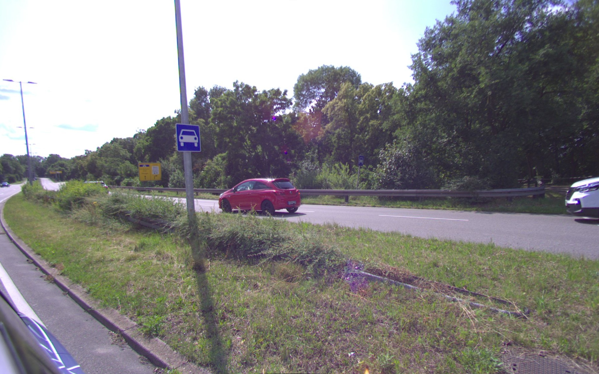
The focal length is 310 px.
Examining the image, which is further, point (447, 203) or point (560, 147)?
point (560, 147)

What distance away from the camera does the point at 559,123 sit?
13.2 meters

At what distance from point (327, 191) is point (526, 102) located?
9.93 meters

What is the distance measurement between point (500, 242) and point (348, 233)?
2787 millimetres

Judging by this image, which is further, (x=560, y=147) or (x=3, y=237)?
(x=560, y=147)

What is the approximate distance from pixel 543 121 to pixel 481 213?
520 cm

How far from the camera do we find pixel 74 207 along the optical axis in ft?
35.7

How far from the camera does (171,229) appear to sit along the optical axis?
7185mm

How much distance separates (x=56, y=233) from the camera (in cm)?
894

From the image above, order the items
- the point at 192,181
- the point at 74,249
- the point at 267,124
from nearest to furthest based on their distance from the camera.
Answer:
1. the point at 74,249
2. the point at 267,124
3. the point at 192,181

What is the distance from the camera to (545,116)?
1536 centimetres

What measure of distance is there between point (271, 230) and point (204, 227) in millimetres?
1799

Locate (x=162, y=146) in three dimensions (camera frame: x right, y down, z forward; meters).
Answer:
(-33.05, -9.50, 77.44)

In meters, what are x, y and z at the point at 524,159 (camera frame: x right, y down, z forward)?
(10.85, -1.23, 14.70)

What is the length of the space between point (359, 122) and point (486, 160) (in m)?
25.9

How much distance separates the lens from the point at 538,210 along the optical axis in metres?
11.6

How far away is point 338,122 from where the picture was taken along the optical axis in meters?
39.8

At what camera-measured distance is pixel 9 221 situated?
41.5ft

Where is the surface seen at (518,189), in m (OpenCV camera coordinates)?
(11.37, 0.20, 15.86)

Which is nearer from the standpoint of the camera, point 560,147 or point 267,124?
point 267,124

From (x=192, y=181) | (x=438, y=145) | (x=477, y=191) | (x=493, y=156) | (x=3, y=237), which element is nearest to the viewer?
(x=3, y=237)

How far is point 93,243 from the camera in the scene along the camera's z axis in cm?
724

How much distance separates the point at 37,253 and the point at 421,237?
7969mm
